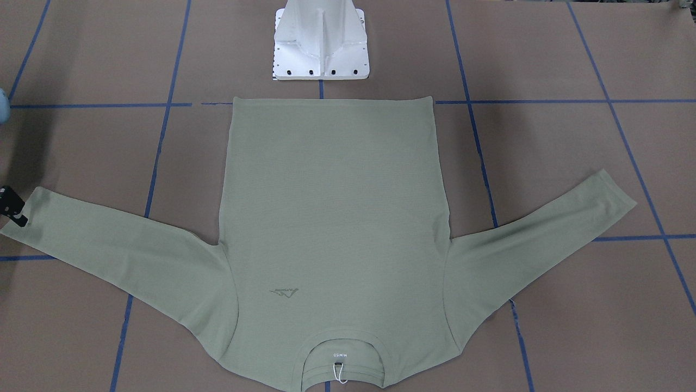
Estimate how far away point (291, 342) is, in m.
0.749
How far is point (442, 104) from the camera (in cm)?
101.7
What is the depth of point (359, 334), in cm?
75.6
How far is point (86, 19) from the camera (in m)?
1.081
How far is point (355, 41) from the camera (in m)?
1.072
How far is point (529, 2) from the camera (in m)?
1.193
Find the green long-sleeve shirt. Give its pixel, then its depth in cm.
(333, 268), 81.4 cm
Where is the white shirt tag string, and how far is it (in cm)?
(341, 367), 72.6 cm
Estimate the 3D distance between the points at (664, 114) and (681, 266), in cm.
44.4
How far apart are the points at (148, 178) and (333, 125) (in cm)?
46.3
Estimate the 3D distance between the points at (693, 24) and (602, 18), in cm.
28.8
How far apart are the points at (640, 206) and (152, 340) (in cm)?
114.2
